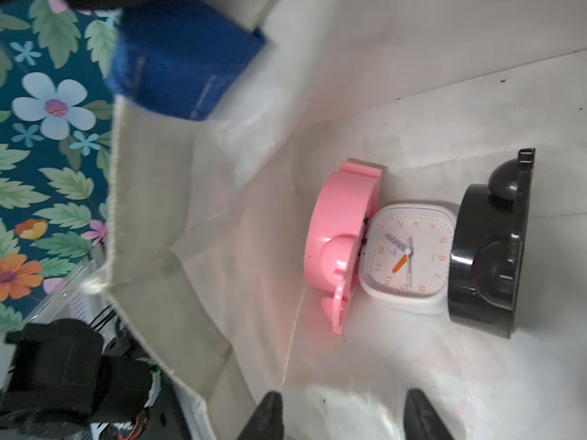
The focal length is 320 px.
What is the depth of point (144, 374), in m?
0.372
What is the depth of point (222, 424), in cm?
15.6
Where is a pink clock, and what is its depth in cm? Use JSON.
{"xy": [340, 245], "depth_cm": 24.1}
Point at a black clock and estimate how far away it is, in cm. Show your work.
Position in the image: (489, 255)
Endpoints: (477, 328), (498, 166)
Size in the image = √((498 − 477)² + (328 − 166)²) = 163 px
True size ≈ 10.2 cm
Depth = focal length × true size / size in the image = 320 × 10.2 / 163 = 20.0 cm
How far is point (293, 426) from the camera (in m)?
0.204
